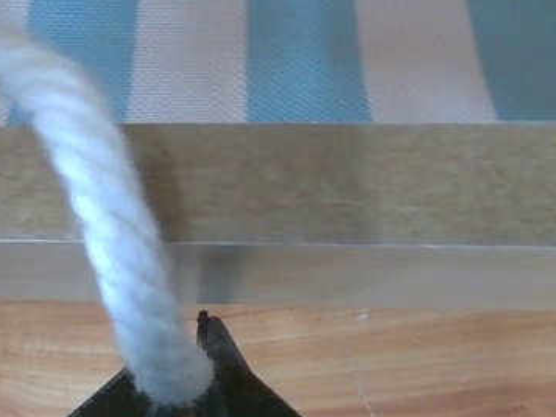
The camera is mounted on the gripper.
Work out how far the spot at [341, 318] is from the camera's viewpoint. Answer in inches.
Around 7 in
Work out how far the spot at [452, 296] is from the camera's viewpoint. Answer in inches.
Around 3 in
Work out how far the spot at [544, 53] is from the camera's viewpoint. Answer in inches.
Around 5 in
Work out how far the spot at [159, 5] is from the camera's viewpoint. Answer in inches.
Around 5 in
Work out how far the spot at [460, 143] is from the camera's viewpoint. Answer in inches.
Around 3 in
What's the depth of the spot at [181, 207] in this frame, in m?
Around 0.07 m
